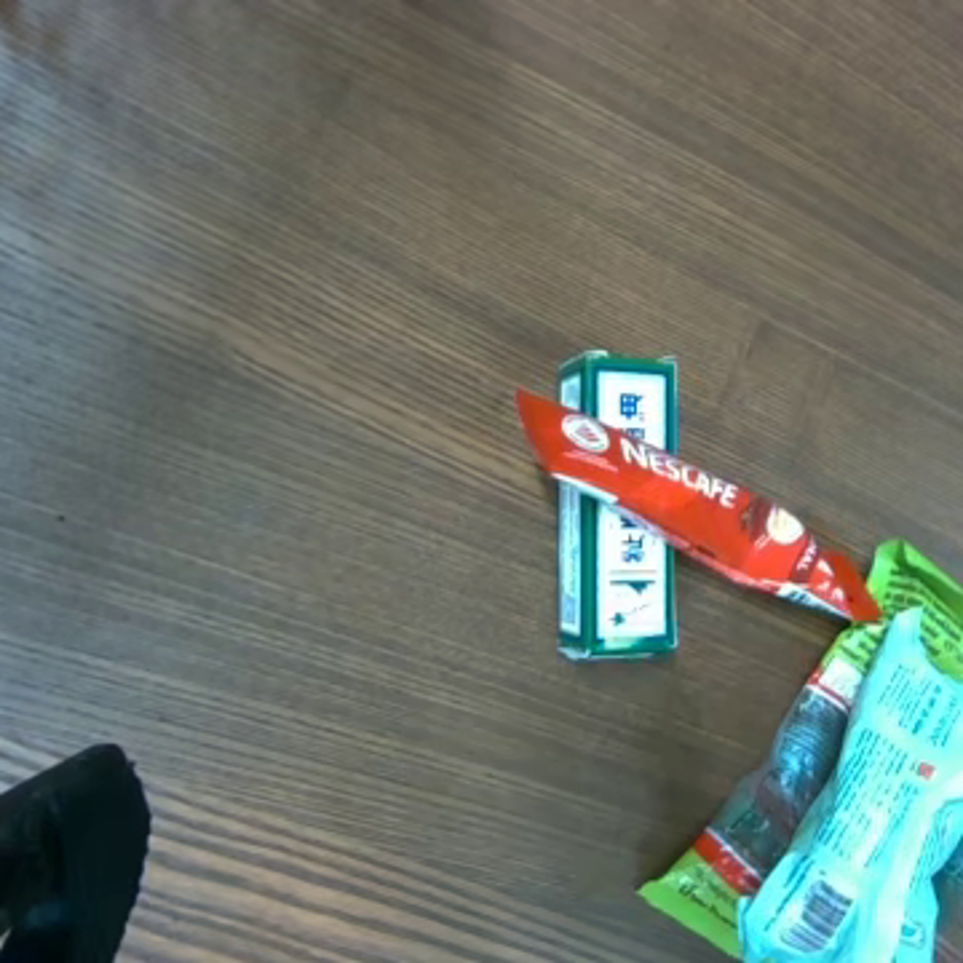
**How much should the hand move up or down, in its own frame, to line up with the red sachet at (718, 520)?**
6.3 centimeters down

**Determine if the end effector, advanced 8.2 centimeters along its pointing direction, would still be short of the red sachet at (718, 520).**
yep

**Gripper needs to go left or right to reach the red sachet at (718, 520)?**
right

